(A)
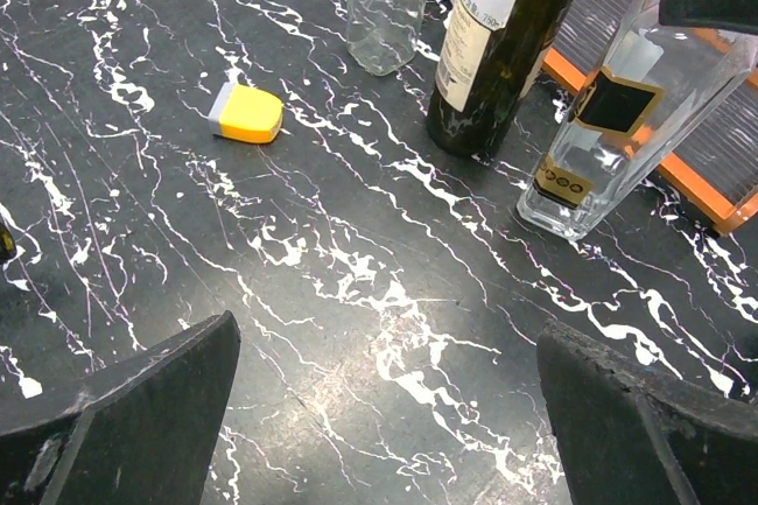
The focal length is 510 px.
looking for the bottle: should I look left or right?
Right.
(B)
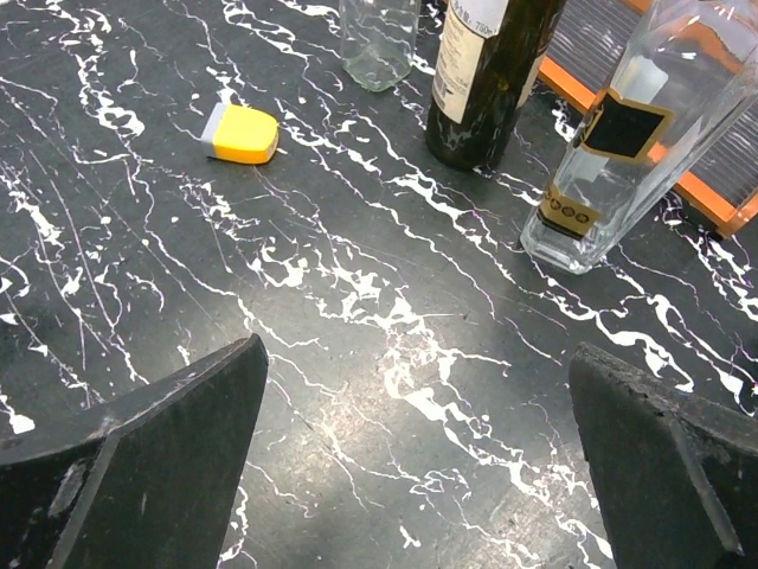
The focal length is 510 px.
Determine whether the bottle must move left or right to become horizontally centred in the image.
Left.
